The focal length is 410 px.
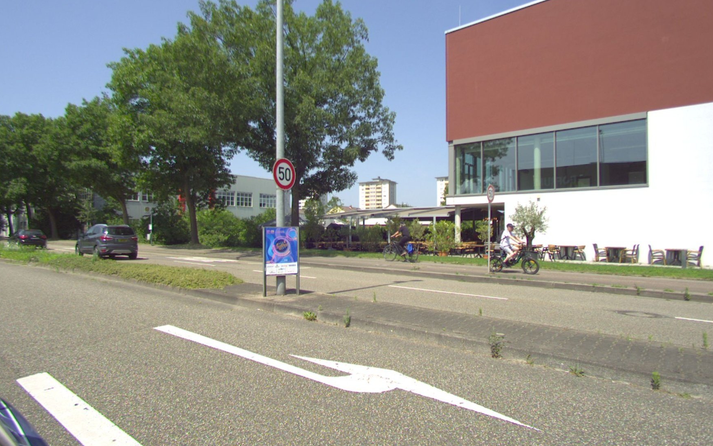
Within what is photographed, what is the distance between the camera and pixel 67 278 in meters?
11.6

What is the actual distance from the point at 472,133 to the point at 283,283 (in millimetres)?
18900

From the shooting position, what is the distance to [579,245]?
72.6 feet

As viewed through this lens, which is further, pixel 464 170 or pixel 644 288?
pixel 464 170

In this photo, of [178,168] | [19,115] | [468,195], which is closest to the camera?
[468,195]

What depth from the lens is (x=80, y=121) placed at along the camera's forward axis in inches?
1425

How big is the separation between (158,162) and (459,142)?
2342 centimetres

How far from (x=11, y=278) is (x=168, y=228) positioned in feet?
113

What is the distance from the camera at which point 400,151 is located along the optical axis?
2321cm

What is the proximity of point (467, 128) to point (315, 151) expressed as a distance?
10.0m

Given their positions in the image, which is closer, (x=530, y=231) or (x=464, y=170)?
(x=530, y=231)

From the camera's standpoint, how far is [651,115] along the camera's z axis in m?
20.3

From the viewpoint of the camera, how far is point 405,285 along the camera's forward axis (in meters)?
11.8

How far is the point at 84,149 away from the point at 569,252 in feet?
126

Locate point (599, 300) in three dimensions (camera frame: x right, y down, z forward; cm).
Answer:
(541, 168, 941)

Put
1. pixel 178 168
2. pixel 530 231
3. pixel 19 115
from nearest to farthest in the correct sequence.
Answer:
pixel 530 231 < pixel 178 168 < pixel 19 115

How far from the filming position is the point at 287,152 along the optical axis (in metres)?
26.0

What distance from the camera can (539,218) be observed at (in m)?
19.5

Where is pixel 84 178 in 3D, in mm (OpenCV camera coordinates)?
(-25900, -4128, 37586)

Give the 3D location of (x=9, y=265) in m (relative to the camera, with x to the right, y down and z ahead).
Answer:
(-13.97, 1.66, 15.77)

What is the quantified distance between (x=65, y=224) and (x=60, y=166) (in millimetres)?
26954

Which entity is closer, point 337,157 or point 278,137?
point 337,157

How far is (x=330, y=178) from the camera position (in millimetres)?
24227
